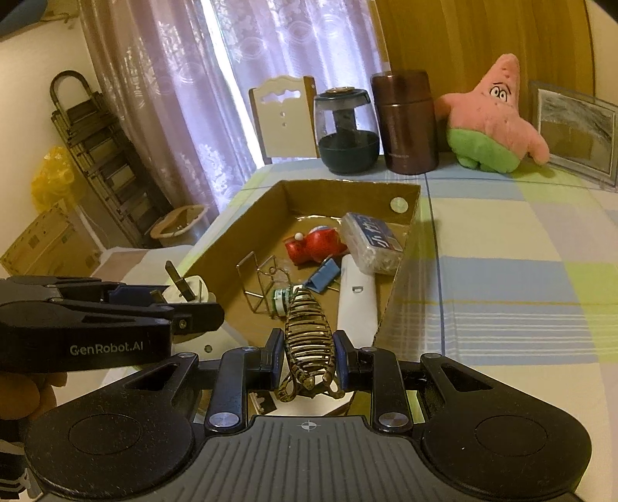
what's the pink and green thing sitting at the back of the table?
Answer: a starfish plush toy
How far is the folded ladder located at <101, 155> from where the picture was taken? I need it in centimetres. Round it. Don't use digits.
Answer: One hundred fifty-three centimetres
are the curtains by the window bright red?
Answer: no, they're pale purple
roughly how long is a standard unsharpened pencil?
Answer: about 19 cm
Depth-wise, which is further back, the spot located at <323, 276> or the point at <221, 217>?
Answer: The point at <221, 217>
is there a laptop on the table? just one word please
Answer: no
